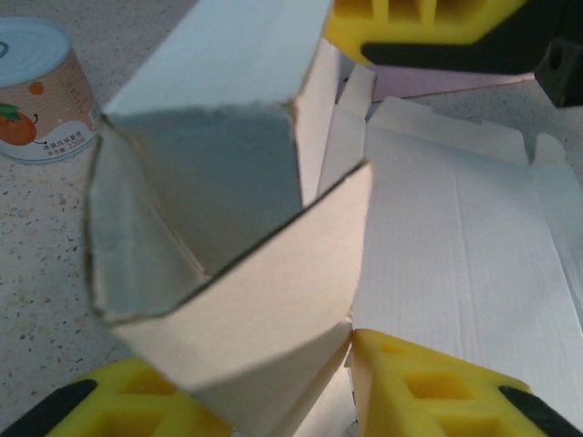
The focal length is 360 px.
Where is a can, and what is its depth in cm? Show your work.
Location: (49, 108)
Endpoints: (49, 22), (49, 161)
Size in the image = 161 − 22 = 139 px
True size ≈ 9.1 cm
Depth = focal length × true size / size in the image = 360 × 9.1 / 139 = 23.6 cm
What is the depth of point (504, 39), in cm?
7.2
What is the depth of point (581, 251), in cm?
22.2
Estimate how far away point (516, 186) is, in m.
0.252
